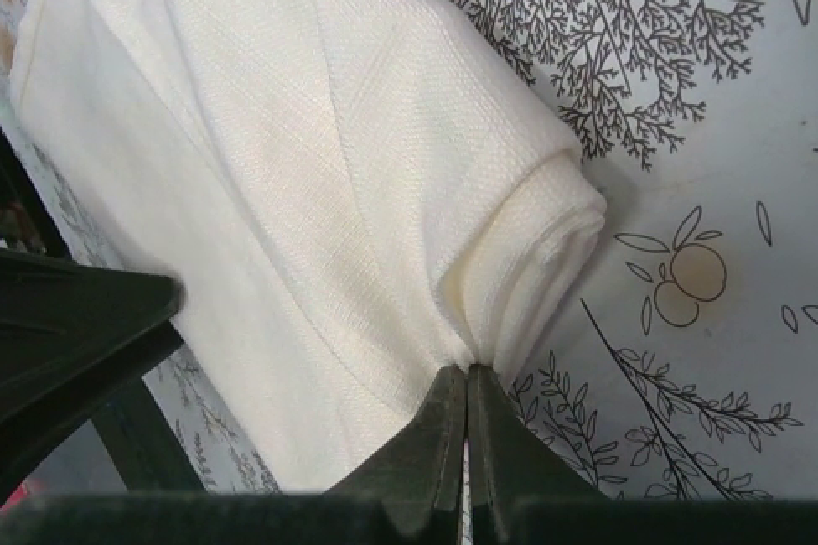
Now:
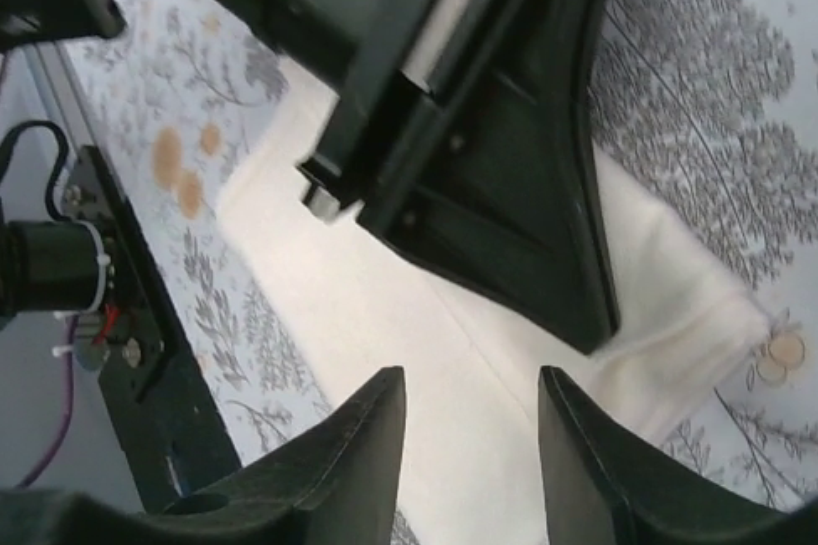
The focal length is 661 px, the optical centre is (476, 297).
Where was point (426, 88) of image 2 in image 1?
out of view
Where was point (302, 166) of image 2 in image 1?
moved
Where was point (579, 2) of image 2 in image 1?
moved
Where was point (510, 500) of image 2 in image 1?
hidden
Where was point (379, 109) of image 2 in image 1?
out of view
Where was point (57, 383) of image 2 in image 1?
out of view
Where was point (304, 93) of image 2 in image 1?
out of view
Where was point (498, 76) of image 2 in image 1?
out of view
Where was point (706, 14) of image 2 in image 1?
out of view
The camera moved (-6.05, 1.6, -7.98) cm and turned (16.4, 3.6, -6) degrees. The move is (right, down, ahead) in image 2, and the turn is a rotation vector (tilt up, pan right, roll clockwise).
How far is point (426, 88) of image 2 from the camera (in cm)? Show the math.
Same point in image 1: out of view, so can't triangulate
Depth by eye ~ 16.3 cm
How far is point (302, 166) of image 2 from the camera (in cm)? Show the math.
Same point in image 1: it moved, so can't triangulate
Depth by eye ~ 17.8 cm
